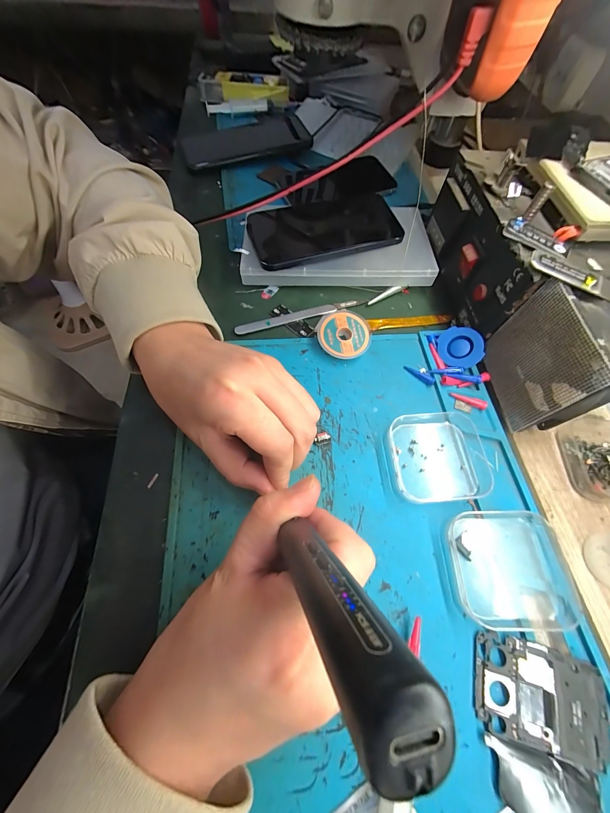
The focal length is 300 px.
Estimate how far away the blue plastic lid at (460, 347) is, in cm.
25.7
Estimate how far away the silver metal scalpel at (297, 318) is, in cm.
28.1
